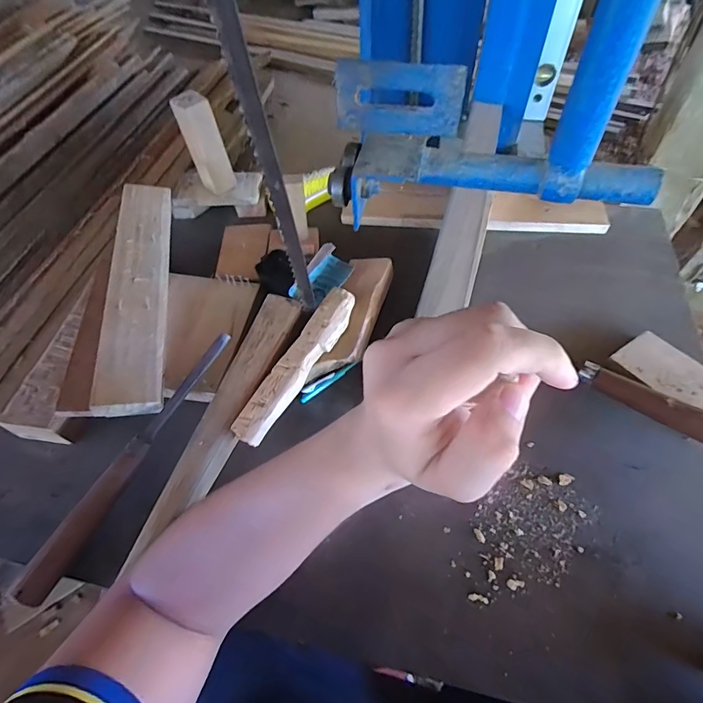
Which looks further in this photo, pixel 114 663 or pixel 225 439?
pixel 225 439

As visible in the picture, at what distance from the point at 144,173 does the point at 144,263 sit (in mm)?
1132

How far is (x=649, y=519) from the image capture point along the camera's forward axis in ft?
1.290

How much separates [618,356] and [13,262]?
1.435 m

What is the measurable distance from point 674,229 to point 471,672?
45.90 inches

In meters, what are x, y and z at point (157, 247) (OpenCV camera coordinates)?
(-0.262, -0.140, 0.560)

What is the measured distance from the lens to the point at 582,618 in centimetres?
35.0

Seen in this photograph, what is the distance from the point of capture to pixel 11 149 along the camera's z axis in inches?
43.39

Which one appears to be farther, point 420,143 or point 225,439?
point 225,439

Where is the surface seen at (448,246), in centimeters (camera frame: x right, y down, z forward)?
(12.2, -13.2, 52.4)

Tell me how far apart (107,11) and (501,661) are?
214.2cm

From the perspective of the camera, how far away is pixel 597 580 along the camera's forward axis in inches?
14.34

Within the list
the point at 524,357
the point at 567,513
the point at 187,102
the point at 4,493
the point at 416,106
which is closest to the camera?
the point at 524,357

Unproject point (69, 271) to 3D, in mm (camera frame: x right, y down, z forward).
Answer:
(-842, -238, 1242)

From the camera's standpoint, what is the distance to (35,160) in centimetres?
116.1

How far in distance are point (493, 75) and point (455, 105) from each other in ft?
1.512

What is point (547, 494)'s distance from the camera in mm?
408

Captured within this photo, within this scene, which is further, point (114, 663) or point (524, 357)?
point (114, 663)

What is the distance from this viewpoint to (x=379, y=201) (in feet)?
2.202

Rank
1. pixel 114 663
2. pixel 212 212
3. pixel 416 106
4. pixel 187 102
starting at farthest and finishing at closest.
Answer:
pixel 212 212
pixel 187 102
pixel 416 106
pixel 114 663

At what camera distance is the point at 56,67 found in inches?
44.37

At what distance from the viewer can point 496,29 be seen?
2.047 feet

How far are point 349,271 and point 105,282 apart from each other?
0.302 meters
